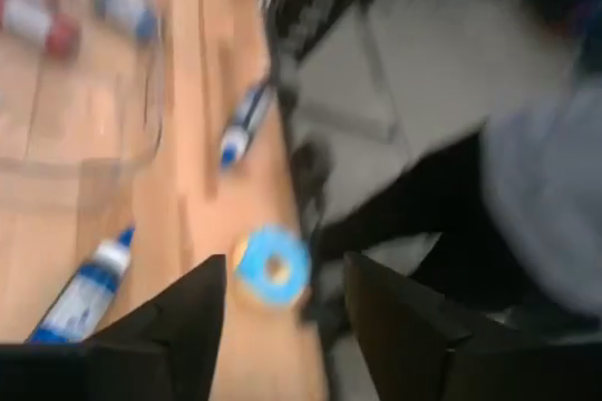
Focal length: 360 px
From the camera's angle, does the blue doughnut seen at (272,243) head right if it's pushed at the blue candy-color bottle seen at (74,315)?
no
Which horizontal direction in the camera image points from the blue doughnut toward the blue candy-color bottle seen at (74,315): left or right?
left
